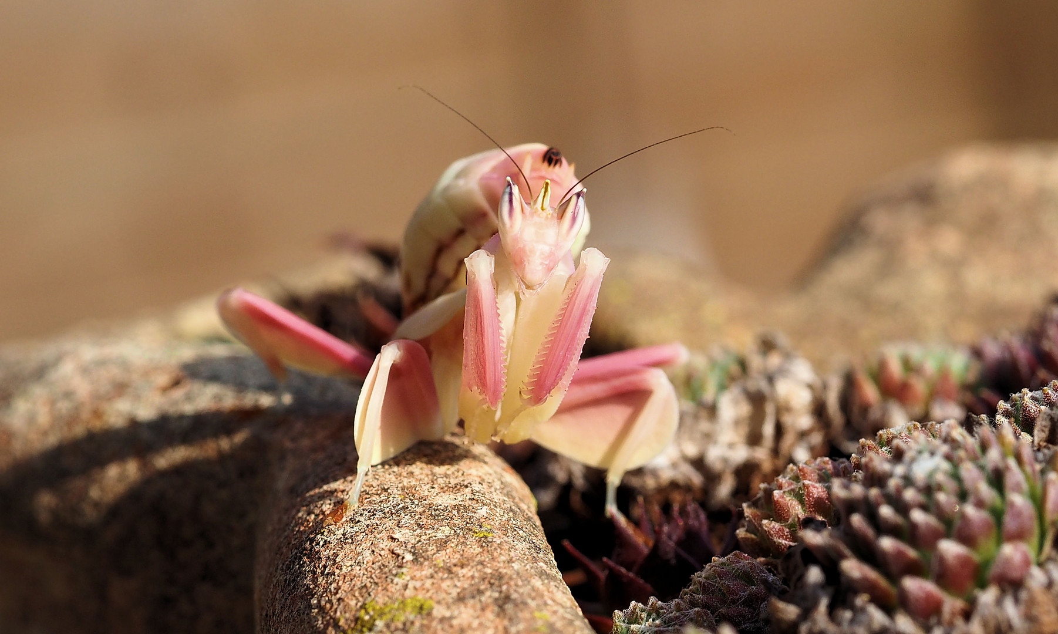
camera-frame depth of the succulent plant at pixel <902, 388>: 3.5 in
